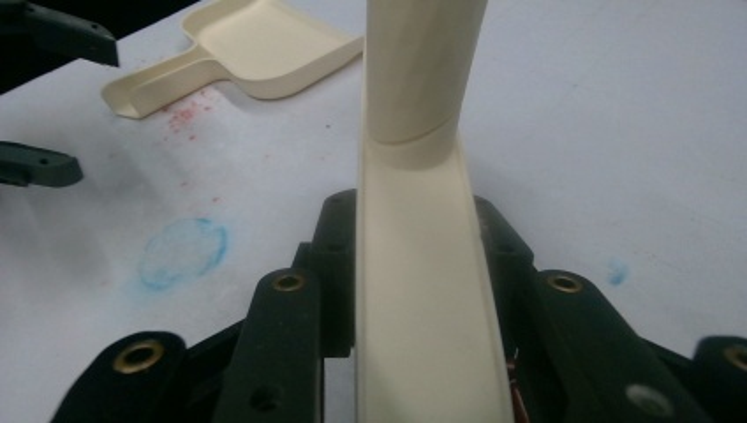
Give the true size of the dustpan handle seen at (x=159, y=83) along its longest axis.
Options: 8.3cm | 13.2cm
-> 8.3cm
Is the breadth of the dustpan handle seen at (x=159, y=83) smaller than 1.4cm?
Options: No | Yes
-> No
